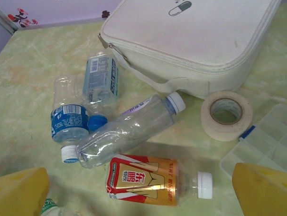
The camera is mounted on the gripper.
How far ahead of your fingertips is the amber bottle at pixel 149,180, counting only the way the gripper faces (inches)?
3.7 in more.
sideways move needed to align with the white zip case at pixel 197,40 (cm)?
Just about 8.4 cm to the right.
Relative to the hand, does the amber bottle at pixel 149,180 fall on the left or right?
From what I can see, right.
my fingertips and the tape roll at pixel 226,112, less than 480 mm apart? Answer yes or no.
yes
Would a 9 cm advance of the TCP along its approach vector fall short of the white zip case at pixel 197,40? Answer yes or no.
yes
